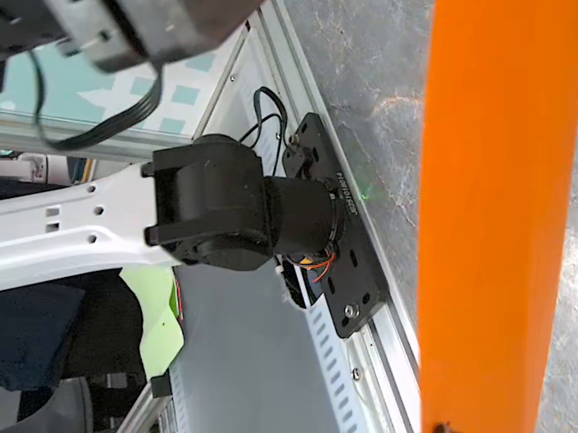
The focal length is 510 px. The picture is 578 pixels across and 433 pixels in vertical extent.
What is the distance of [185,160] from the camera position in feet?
1.295

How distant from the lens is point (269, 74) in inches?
23.68

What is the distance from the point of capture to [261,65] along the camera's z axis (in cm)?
62.2

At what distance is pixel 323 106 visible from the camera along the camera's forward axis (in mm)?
504

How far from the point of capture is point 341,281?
0.445 m

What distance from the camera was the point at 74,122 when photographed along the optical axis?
0.734m

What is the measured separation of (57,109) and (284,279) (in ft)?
1.208

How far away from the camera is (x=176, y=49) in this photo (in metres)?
0.137

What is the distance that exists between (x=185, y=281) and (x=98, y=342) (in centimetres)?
32.7

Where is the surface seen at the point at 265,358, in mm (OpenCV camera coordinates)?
(-18, 140, 576)

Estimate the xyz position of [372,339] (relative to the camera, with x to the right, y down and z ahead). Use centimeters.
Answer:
(7.1, 9.4, 42.0)

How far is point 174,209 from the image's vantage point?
0.391m

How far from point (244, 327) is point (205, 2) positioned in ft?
1.716

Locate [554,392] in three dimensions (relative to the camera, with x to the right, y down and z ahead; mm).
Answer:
(151, 95, 269)

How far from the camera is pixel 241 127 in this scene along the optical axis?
65.7 cm

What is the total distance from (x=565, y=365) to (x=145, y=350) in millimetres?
730

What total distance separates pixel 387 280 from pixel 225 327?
316 millimetres
